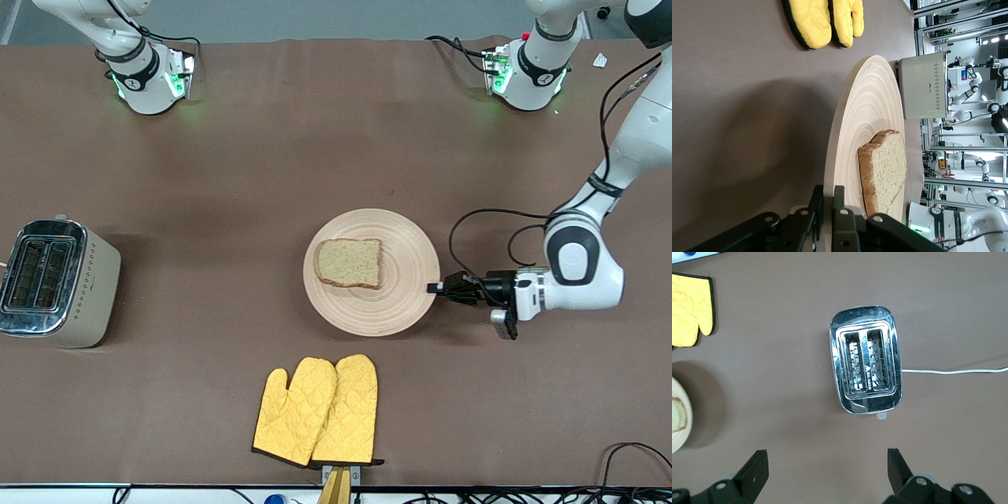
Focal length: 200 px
Give me the range from the camera to the toaster seen at (867, 368).
a. 82.1cm
b. 47.4cm
-> b
Is the toaster seen at (867, 368) left or right of the gripper, and by how much?
a. left 7.4cm
b. right 7.4cm
-> b
State the up/down offset of the toaster seen at (867, 368) from the gripper's pointing line in the gripper frame.
a. down 4.8cm
b. up 4.8cm
-> b
